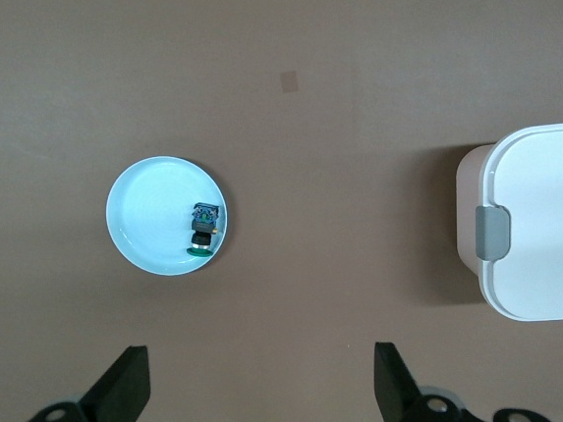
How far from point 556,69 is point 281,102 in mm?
411

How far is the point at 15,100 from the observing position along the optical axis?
22.63 inches

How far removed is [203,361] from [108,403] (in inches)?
22.27

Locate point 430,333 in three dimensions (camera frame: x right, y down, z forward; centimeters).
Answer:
(24.8, 20.3, 62.6)

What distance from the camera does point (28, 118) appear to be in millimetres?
579

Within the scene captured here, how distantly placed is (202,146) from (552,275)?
495 millimetres

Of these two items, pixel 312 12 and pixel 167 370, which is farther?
pixel 167 370

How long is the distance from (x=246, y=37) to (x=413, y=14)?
0.803 ft

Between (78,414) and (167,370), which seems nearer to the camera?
(78,414)

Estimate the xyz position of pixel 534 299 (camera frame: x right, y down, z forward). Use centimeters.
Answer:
(30.5, 10.7, 45.1)

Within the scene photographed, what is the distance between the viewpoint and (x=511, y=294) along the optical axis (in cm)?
45.1

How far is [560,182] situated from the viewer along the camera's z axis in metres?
0.426

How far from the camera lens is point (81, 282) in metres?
0.623

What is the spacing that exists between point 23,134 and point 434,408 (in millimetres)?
672

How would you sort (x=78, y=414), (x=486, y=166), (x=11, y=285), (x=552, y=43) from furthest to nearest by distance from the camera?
1. (x=11, y=285)
2. (x=552, y=43)
3. (x=486, y=166)
4. (x=78, y=414)

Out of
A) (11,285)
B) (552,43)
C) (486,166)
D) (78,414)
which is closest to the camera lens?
(78,414)

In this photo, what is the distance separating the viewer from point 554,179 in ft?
1.397

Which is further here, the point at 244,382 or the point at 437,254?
the point at 244,382

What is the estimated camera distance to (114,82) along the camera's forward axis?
56.7 cm

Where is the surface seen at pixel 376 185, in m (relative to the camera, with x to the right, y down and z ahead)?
(0.147, -0.039, 0.586)

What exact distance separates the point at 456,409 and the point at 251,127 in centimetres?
51.4

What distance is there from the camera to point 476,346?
629 mm

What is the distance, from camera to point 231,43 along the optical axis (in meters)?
0.554
